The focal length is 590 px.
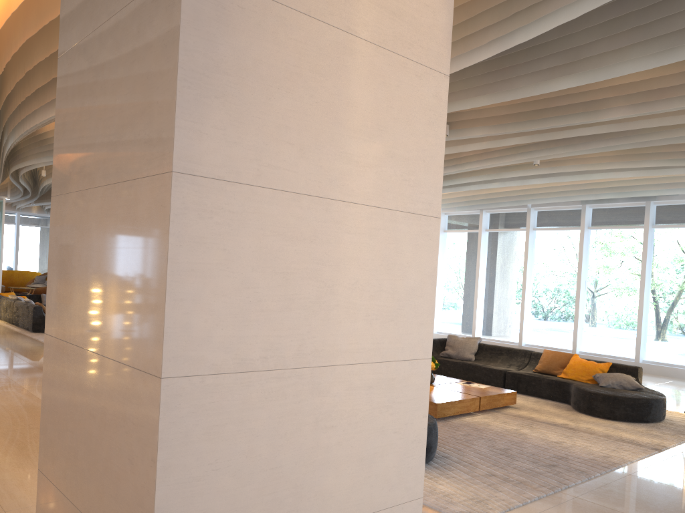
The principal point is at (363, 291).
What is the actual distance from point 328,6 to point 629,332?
12.0 m

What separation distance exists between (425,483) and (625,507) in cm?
149

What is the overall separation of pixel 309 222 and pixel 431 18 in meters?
1.10

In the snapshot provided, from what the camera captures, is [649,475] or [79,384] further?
[649,475]

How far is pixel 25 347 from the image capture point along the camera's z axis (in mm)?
10513

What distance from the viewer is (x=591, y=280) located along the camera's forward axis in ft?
43.2

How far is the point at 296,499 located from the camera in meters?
2.17

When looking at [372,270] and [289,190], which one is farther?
[372,270]

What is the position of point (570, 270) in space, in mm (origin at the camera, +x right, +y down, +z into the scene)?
(4742, -453, 13530)

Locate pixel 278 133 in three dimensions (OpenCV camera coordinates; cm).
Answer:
(-29, -54, 203)

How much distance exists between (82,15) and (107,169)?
0.77m

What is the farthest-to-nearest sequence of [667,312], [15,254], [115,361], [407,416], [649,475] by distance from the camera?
[15,254], [667,312], [649,475], [407,416], [115,361]

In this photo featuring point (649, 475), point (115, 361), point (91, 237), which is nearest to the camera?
point (115, 361)

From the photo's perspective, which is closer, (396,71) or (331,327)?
(331,327)

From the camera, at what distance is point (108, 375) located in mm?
2113

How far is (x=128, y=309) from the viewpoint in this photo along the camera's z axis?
1996mm

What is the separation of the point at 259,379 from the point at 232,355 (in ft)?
0.46

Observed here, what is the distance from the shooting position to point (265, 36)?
6.47 feet

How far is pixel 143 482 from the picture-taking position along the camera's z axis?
6.11ft

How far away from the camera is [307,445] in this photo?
2.19 meters

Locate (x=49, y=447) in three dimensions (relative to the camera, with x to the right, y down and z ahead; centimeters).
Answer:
(-137, 69, 260)

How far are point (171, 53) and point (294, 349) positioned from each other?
3.41ft

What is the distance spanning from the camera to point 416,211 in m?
2.52
